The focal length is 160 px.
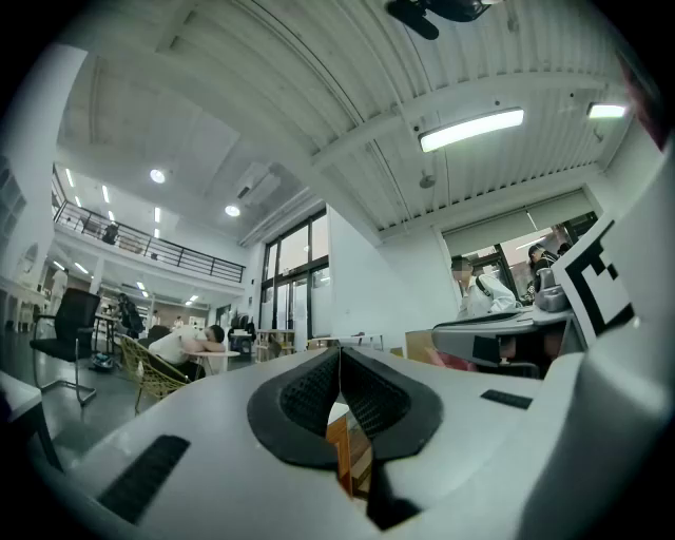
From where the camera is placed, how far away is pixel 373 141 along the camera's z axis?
4.398 feet

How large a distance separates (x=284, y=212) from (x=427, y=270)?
14.860 ft

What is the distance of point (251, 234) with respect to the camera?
563.3cm

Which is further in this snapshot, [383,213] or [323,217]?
[323,217]

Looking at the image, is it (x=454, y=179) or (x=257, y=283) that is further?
(x=257, y=283)

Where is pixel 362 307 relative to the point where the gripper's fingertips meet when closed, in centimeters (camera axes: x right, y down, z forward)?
(43.2, 64.9, 276.4)

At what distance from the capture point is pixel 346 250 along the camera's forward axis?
342.9 centimetres

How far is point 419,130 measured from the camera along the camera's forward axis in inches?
44.26

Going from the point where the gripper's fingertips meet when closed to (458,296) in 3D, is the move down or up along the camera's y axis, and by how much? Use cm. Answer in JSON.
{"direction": "down", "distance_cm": 35.2}

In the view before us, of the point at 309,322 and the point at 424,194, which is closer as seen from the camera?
the point at 424,194

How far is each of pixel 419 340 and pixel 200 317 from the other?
7.36 metres

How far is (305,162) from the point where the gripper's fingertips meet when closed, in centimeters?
167.7

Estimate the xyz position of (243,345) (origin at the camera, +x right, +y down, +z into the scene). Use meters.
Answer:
(-2.840, 2.270, 4.079)

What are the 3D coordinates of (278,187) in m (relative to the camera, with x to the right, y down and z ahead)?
(-1.901, -2.641, 4.600)

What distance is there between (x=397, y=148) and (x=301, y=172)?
1052 mm

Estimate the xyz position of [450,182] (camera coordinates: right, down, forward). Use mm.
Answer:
(1603, -1237, 1831)

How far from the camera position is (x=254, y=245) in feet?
19.62

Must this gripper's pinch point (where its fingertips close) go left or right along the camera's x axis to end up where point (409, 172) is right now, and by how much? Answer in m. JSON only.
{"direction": "right", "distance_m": 0.881}

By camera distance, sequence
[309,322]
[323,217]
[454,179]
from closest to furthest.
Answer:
[454,179] → [309,322] → [323,217]

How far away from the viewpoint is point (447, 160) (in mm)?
1501

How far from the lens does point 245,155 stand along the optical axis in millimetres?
3576

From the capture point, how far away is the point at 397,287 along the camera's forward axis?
2.61m

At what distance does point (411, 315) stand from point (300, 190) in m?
4.75

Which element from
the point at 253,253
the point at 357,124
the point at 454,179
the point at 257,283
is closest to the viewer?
the point at 357,124

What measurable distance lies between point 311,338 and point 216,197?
220.29 inches

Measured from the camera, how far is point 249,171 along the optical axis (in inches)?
148.85

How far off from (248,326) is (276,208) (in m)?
4.05
